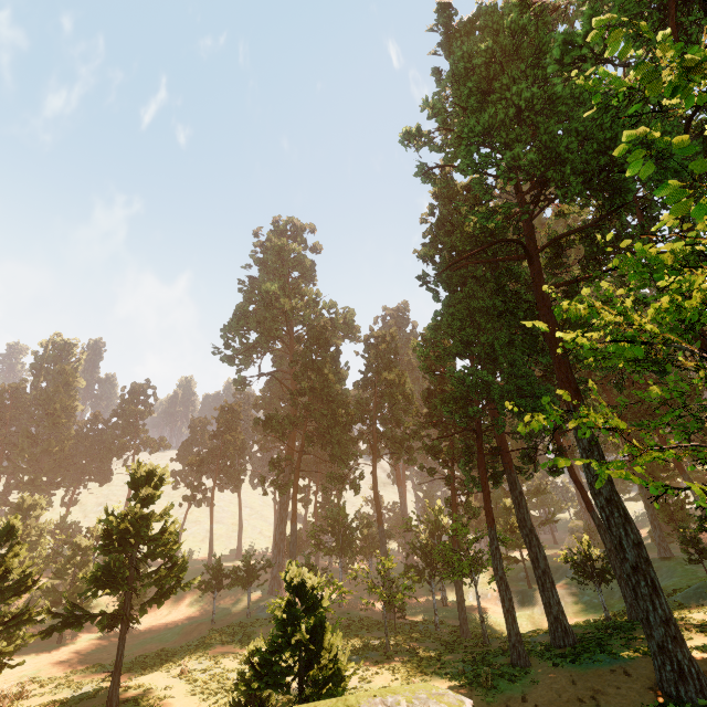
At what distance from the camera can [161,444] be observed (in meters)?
65.1

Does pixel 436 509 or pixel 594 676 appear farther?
pixel 436 509

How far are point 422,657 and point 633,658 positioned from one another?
1061cm

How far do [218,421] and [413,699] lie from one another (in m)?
57.1

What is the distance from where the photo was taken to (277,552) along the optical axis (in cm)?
4012

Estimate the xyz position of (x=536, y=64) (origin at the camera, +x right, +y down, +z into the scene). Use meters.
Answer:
(9.55, -15.09, 18.47)

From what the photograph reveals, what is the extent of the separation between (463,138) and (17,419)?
80935 millimetres

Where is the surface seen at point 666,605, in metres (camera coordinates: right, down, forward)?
(11.84, 9.54, 13.36)

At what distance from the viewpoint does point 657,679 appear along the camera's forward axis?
1306 cm

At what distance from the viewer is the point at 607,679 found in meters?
14.3

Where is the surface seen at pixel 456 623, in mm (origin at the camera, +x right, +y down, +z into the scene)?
(8889, 23244, 30422)

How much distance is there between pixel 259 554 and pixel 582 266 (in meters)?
68.4

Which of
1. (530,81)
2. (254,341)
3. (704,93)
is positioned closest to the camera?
(704,93)

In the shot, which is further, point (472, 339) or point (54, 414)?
point (54, 414)

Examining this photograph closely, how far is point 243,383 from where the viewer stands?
5078 cm

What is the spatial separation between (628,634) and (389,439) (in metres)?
23.9

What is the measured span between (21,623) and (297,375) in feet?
87.1

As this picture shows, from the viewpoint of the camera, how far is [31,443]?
59.7 m

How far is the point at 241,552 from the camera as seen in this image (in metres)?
60.8

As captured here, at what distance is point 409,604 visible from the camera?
1423 inches

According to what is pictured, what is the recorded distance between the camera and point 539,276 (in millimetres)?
20859

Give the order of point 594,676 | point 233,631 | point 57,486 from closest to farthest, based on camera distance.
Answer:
point 594,676 → point 233,631 → point 57,486

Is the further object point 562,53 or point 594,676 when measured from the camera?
point 594,676
